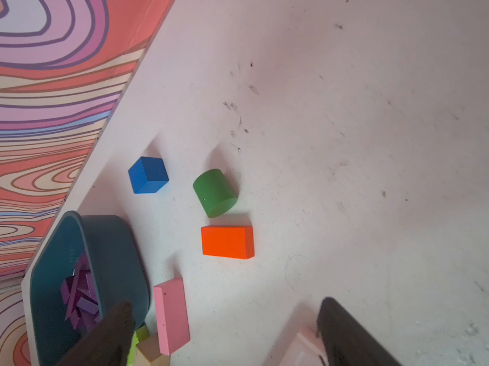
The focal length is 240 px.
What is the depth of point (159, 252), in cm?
28.8
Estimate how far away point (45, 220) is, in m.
0.565
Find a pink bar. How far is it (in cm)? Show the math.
Position in the image: (168, 292)
Edge pixels: (156, 318), (187, 315)
Span in pixels = √((187 - 156)² + (318 - 315)²) = 31 px
Physical span ≈ 3.1 cm
Depth = focal length · physical span / span in pixels = 240 · 3.1 / 31 = 24.0 cm
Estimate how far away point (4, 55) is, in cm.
28.1
